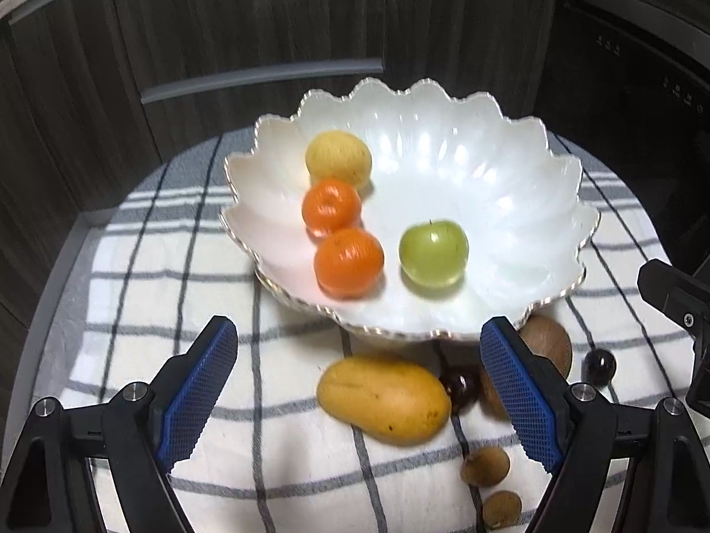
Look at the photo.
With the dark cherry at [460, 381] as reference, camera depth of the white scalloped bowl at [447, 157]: farther.
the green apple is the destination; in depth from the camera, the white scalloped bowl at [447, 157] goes closer
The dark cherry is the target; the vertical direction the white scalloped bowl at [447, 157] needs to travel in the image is down.
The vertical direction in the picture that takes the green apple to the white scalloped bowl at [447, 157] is up.
